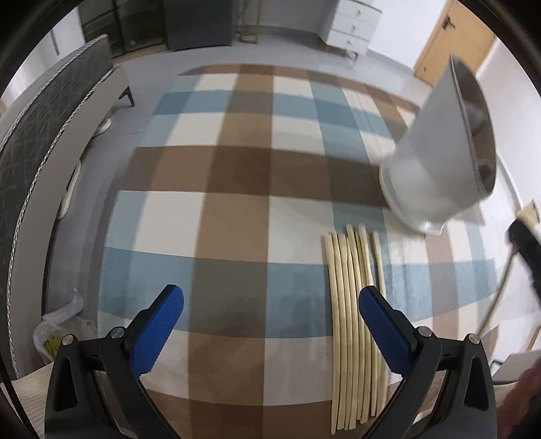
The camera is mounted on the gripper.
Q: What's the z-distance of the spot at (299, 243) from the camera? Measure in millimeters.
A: 186 millimeters
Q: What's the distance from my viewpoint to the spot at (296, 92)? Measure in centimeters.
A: 27.8 centimeters
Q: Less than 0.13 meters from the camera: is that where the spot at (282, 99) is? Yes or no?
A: No
